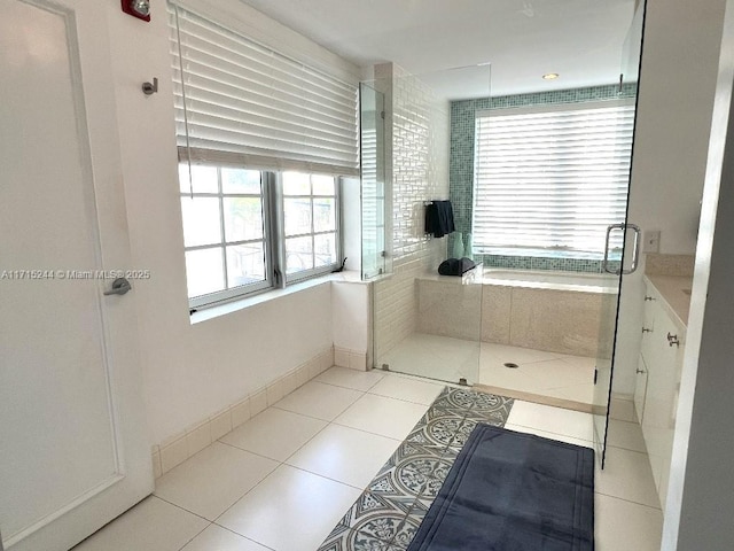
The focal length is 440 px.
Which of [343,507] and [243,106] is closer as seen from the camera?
[343,507]

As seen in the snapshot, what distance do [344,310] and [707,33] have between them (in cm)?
259

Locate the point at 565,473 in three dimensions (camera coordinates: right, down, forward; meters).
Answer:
(0.91, 0.91, 2.02)

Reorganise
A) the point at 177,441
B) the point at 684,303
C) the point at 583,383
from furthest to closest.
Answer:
the point at 583,383, the point at 177,441, the point at 684,303

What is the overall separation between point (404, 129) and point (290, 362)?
191cm

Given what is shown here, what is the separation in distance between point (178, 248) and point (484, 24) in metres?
2.12

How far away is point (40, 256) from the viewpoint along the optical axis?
1.46 metres

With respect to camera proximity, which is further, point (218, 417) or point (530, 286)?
point (530, 286)

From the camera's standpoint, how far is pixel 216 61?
84.9 inches

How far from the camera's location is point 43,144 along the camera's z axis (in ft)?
4.71

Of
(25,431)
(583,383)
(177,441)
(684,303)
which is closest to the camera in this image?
(25,431)

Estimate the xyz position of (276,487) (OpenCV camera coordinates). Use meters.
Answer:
(-0.40, 0.94, 1.97)

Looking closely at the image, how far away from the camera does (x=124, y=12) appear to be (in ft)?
5.66

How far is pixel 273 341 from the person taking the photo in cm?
273

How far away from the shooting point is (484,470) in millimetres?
2043

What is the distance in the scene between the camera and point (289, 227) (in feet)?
9.73

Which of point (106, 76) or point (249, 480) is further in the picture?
point (249, 480)

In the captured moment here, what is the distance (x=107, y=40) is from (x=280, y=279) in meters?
1.63

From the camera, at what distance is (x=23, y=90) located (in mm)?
1372

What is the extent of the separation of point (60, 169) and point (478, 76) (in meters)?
2.62

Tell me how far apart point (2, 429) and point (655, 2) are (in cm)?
332

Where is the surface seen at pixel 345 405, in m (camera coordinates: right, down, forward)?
(-0.13, 0.81, 2.73)

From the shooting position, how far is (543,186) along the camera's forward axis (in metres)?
4.37
